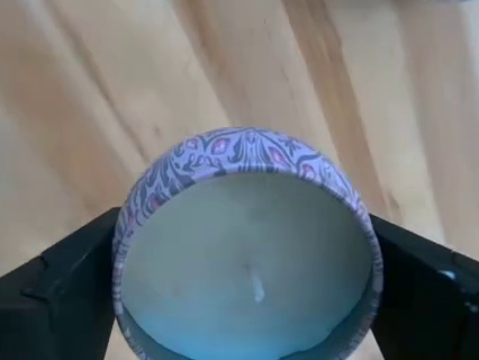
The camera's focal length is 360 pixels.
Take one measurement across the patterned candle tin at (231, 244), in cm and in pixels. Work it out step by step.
Real span: about 5.8 cm
Edges: (113, 244), (379, 244)
Span in the image = 379 - 113 = 266 px
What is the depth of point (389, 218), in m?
0.219
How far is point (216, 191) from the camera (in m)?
0.080
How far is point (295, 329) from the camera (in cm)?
9.1
